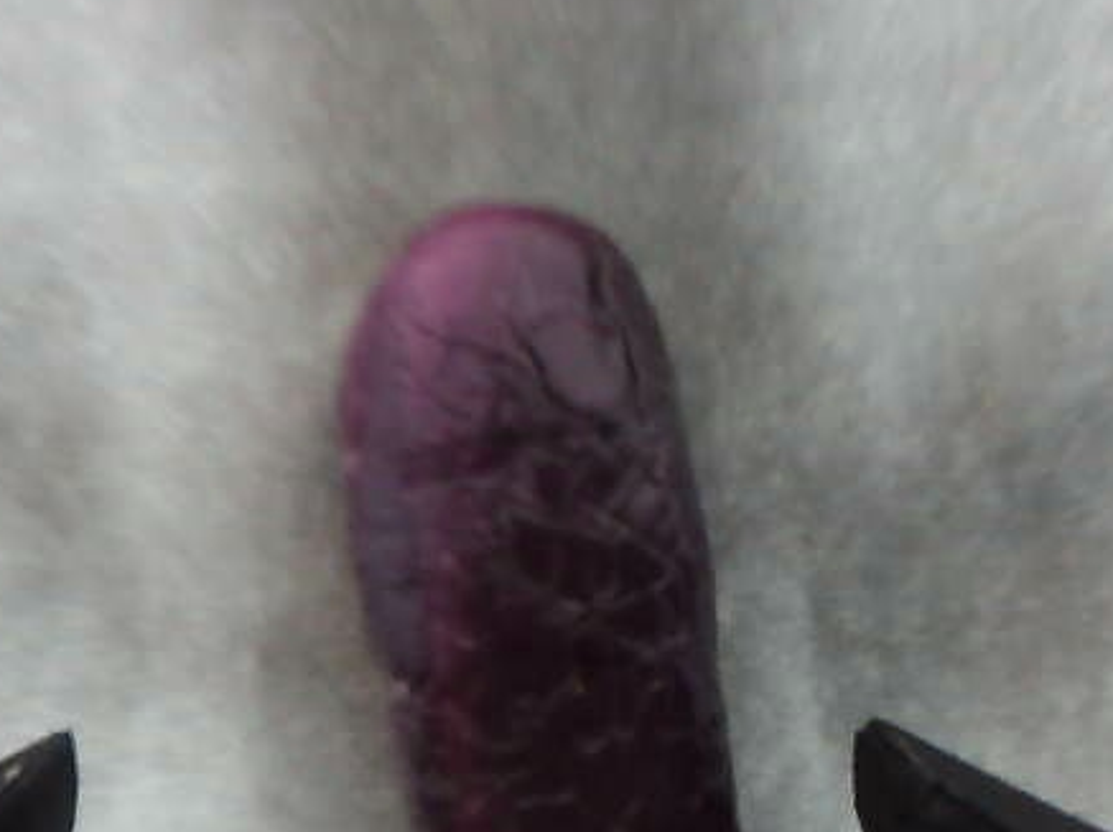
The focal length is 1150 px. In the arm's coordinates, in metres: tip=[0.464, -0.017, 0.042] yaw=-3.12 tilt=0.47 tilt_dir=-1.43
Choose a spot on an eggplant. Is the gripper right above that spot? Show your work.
Eggplant: at (553, 685)
Going straight down, the gripper lands at: (469, 765)
Error right in the picture ≈ 0.009 m
Error up in the picture ≈ 0.009 m
Picture right, in the arm's axes = (cos(yaw), sin(yaw)) = (cos(-3.12), sin(-3.12)) = (-1.000, -0.022)
Picture up, in the arm's axes = (-sin(yaw), cos(yaw)) = (0.022, -1.000)
Move = error right × picture right + error up × picture up = 0.009 × (-1.000, -0.022) + 0.009 × (0.022, -1.000) = (-0.009, -0.009) m
Target = tip + move = (0.464, -0.017) + (-0.009, -0.009) = (0.455, -0.026) m
Length of the move = √((-0.009)² + (-0.009)²) = 0.013 m
Lined up (within 0.02 m)? 0.013 < 0.02, so yes
